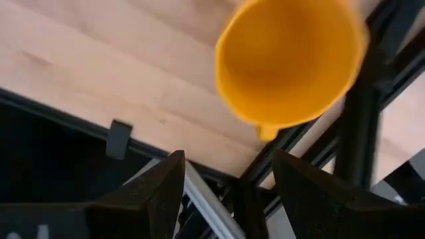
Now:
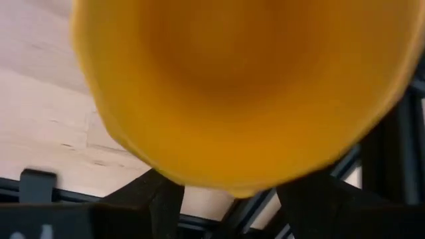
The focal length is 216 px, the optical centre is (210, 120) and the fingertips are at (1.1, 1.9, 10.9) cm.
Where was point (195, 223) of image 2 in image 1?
[217, 176]
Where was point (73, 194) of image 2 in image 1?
[139, 143]
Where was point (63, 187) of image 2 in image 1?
[134, 137]
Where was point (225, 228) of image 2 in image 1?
[242, 182]
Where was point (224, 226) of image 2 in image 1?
[242, 181]
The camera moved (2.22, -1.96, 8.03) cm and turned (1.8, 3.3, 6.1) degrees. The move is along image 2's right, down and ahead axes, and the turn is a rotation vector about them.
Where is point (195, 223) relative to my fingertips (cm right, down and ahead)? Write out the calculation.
Same point in image 1: (217, 176)
Lens distortion: small
With the camera's turn undone = (217, 176) rotated by (-1.8, -3.3, -6.1) degrees = (211, 183)
Disparity in y = 183 − 223 = -40 px
Pixels from centre = 183 − 120 = 63 px
Depth = (focal length × move down − pixels from centre × move ahead) ÷ disparity = (216 × (-1.96) − 63 × 8.03) ÷ (-40) = (-423.36 − 505.89) ÷ (-40) = -929.25 ÷ (-40) = 23.2 cm
Right of the camera = (x − centre x) × depth ÷ focal length = (195 − 210) × 23.2 ÷ 216 = -1.6 cm
Down from the camera = (y − centre y) × depth ÷ focal length = (223 − 120) × 23.2 ÷ 216 = 11.1 cm
From the fingertips = (right, down, depth) − fingertips = (-1.6, 11.1, 23.2) − (1.1, 1.9, 10.9) = (-2.7, 9.2, 12.3) cm
Between the fingers? no
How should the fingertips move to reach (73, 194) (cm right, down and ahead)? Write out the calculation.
Same point in image 1: (139, 143)
Lens distortion: small
With the camera's turn undone = (139, 143) rotated by (-1.8, -3.3, -6.1) degrees = (128, 159)
Disparity in x = 128 − 73 = 55 px
Pixels from centre = 128 − 210 = -82 px
Depth = (focal length × move right − pixels from centre × move ahead) ÷ disparity = (216 × 2.22 − (-82) × 8.03) ÷ 55 = (479.52 − (-658.46)) ÷ 55 = 1137.98 ÷ 55 = 20.7 cm
Right of the camera ≈ -13.3 cm
Down from the camera ≈ 7.2 cm
From the fingertips = (right, down, depth) − fingertips = (-13.3, 7.2, 20.7) − (1.1, 1.9, 10.9) = (-14.4, 5.3, 9.8) cm
Between the fingers? no
